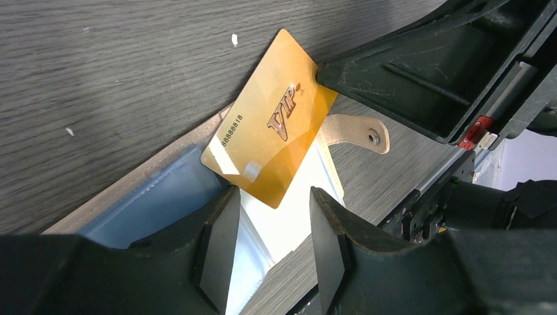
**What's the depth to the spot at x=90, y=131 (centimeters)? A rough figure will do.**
11 cm

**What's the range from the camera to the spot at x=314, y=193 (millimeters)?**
131 mm

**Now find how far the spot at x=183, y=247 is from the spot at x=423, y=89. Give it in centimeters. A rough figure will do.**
15 cm

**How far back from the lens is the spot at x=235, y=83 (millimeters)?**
143 mm

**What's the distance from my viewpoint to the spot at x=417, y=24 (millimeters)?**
154 mm

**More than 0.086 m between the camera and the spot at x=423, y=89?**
yes

